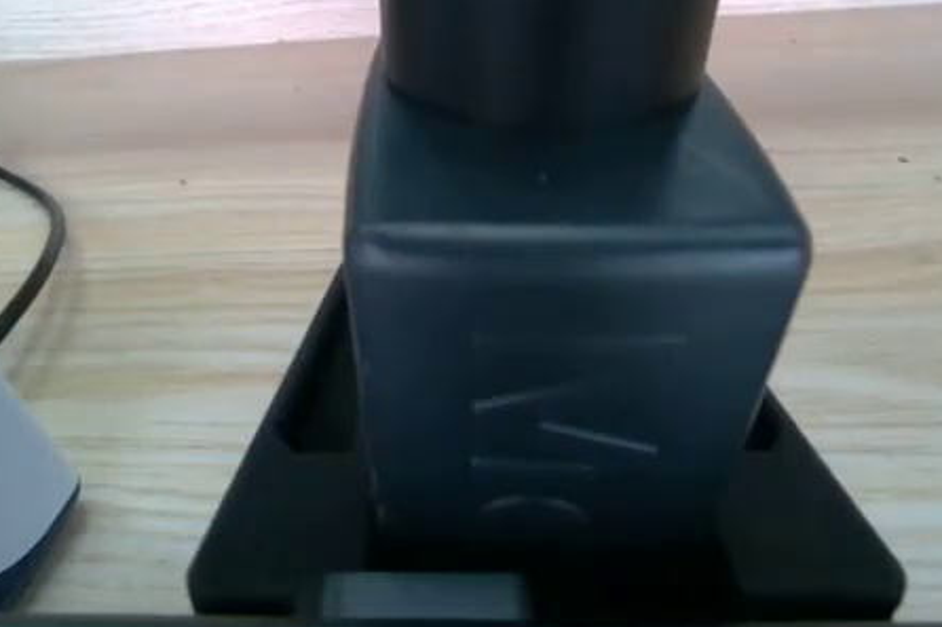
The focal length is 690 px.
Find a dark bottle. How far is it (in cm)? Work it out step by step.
Pixel: (577, 239)
Edge pixels: (347, 225), (803, 225)
Size in the image = 803 − 347 = 456 px
Physical size ≈ 3.6 cm
Distance from the camera = focal length × physical size / size in the image = 690 × 3.6 / 456 = 5.4 cm
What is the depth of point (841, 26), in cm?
35.7
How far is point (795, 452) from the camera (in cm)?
8.0
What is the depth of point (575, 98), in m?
0.061
